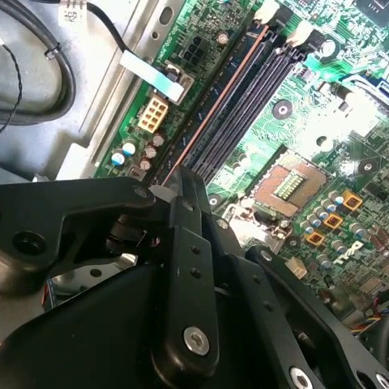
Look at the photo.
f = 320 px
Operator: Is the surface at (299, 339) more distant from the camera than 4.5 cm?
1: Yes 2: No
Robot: 1: Yes
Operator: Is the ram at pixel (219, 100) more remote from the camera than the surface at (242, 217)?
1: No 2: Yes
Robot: 1: No
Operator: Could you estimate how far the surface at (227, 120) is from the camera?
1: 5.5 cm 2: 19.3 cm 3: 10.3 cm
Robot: 2: 19.3 cm
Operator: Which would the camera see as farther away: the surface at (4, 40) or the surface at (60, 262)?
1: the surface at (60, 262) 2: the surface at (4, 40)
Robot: 2: the surface at (4, 40)
